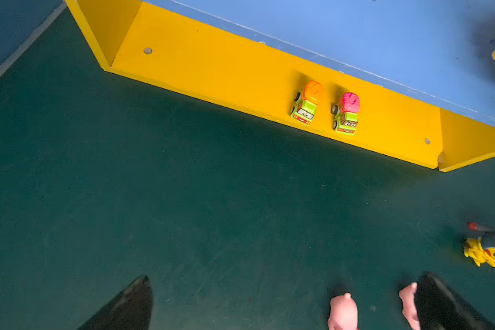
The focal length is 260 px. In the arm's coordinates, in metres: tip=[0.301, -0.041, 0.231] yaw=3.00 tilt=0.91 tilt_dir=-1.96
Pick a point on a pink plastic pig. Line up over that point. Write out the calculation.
Pink plastic pig: at (342, 319)
Where the gripper would land: (224, 261)
Error right in the picture ≈ 0.126 m
Error up in the picture ≈ -0.054 m
Picture right, in the arm's axes = (cos(yaw), sin(yaw)) = (cos(3.00), sin(3.00)) = (-0.990, 0.141)
Picture up, in the arm's axes = (-sin(yaw), cos(yaw)) = (-0.141, -0.990)
Move = error right * picture right + error up * picture up = 0.126 * (-0.990, 0.141) + (-0.054) * (-0.141, -0.990) = (-0.117, 0.071) m
Target = tip + move = (0.301, -0.041) + (-0.117, 0.071) = (0.184, 0.030) m
Distance to move = sqrt((-0.117)^2 + 0.071^2) = 0.137 m
Lined up before moving (within 0.02 m)? 0.137 >= 0.02, so no
